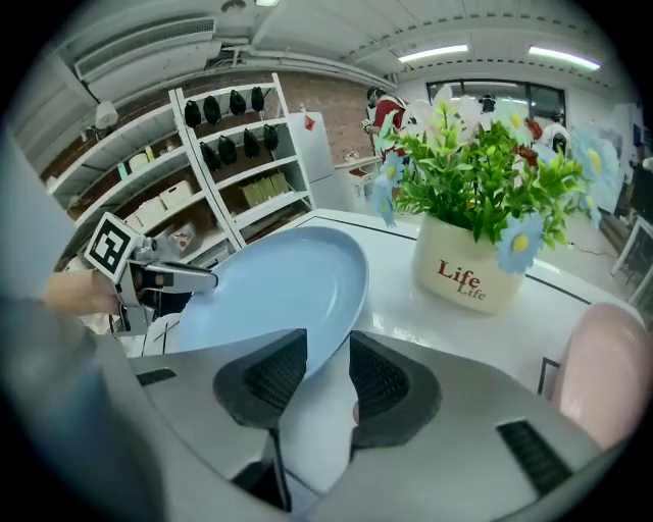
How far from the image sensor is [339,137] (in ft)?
8.377

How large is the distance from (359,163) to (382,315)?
2.714 meters

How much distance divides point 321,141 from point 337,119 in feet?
4.510

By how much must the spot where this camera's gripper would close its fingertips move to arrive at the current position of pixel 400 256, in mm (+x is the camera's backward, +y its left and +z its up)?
(-94, -107, 52)

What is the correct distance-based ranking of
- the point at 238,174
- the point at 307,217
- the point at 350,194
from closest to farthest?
the point at 307,217, the point at 238,174, the point at 350,194

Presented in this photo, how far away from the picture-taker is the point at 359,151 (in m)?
3.018

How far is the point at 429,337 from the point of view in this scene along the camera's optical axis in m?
0.112

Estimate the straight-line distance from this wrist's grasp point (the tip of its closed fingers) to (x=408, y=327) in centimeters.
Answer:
8.4

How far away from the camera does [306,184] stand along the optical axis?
5.579 feet

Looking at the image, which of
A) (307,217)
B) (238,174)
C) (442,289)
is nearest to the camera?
(442,289)

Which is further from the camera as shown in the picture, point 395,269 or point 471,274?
point 395,269

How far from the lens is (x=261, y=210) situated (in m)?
1.511

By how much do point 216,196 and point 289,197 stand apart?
0.766 meters

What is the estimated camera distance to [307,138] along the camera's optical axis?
1.551m

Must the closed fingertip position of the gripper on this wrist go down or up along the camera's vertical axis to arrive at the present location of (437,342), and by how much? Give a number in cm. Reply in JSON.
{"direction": "down", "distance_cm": 2.2}

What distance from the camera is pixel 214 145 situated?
106.5 centimetres

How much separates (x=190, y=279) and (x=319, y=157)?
2031 millimetres

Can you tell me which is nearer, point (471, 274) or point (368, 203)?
point (471, 274)

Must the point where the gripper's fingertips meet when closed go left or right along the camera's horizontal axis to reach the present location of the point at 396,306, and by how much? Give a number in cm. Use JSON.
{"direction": "right", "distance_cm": 7.7}

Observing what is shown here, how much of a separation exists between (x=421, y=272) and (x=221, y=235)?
158.5 cm

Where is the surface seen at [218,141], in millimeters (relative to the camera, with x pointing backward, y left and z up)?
(-1028, 975, 1028)

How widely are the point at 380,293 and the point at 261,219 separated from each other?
7.057 ft

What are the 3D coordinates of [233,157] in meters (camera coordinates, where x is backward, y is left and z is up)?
(-1.087, 0.818, 0.851)

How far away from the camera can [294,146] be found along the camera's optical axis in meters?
1.451

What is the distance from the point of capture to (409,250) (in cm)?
20.4

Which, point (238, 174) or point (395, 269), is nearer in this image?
point (395, 269)

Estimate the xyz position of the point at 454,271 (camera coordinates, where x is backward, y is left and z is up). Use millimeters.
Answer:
(-121, -119, -15)
